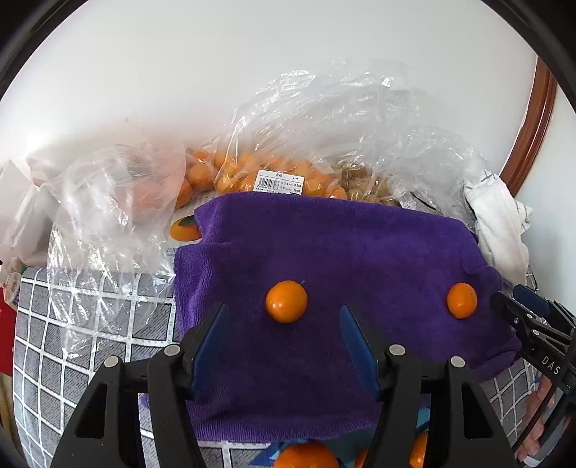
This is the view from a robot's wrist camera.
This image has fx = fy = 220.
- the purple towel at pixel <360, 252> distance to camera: 9 inches
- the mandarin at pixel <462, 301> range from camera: 7 inches
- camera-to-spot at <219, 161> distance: 10 inches
